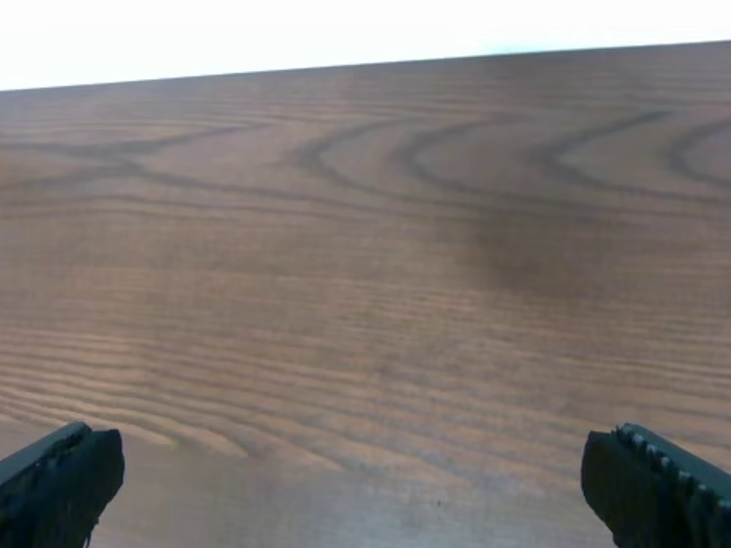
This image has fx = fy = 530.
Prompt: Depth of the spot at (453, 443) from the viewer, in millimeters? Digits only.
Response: 360

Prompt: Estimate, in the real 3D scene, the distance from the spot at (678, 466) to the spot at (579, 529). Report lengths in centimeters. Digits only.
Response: 29.6

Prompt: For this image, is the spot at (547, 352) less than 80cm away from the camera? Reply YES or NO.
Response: YES

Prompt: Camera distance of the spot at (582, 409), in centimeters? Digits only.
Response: 35.0

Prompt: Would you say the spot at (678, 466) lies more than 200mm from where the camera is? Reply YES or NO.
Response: NO

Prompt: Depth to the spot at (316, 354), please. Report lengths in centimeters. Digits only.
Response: 40.3

